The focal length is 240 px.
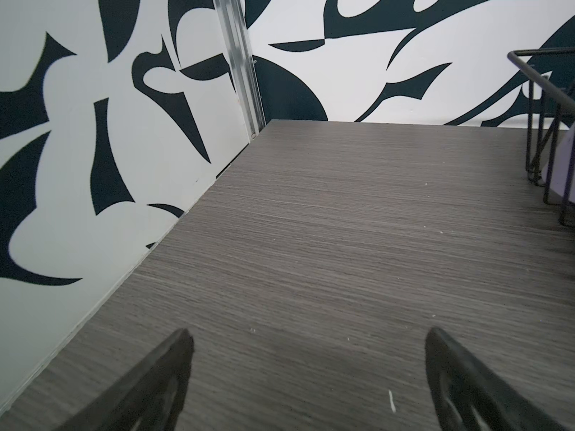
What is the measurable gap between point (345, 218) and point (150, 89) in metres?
0.274

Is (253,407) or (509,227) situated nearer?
(253,407)

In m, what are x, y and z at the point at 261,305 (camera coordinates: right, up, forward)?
(-0.019, -0.063, 0.186)

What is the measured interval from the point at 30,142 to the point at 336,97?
390mm

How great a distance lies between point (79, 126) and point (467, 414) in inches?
13.01

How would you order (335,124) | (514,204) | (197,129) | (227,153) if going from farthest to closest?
(227,153), (335,124), (197,129), (514,204)

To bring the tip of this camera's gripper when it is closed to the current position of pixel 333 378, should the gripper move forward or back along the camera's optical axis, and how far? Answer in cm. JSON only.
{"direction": "forward", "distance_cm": 4.7}

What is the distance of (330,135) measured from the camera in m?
0.377

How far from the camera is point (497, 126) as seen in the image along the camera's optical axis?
1.171 ft

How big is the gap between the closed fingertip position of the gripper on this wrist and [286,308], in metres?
0.086

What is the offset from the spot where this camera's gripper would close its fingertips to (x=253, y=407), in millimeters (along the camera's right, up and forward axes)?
(-25, -53, 42)

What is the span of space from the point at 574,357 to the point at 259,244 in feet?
0.739

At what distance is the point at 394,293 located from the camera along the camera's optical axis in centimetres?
17.6

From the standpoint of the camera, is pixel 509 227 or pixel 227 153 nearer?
pixel 509 227

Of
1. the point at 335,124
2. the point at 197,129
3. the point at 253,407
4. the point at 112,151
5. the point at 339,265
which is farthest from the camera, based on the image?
the point at 335,124

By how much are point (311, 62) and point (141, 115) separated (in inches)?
10.78

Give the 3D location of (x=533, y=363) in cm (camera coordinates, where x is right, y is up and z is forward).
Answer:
(14.5, -8.2, 13.4)

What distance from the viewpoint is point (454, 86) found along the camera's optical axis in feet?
1.143

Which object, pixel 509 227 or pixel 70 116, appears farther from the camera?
pixel 70 116

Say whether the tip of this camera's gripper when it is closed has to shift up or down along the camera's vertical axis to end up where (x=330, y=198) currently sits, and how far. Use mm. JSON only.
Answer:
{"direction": "up", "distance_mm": 65}

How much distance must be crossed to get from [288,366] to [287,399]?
16 mm

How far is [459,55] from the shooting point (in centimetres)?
32.7

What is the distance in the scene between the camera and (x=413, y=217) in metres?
0.230

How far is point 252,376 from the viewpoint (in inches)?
5.90

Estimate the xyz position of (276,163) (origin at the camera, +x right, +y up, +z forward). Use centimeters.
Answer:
(-1.4, 6.6, 32.7)

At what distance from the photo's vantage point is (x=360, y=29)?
0.350 meters

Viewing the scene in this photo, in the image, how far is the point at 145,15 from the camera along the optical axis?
0.279 meters
